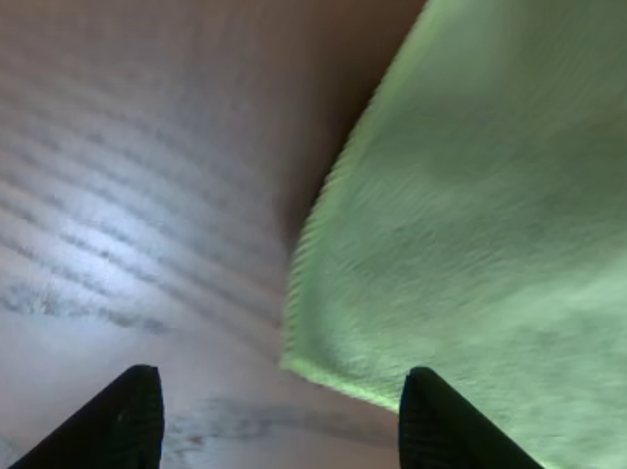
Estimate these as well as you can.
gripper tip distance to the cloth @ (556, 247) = 0.093 metres
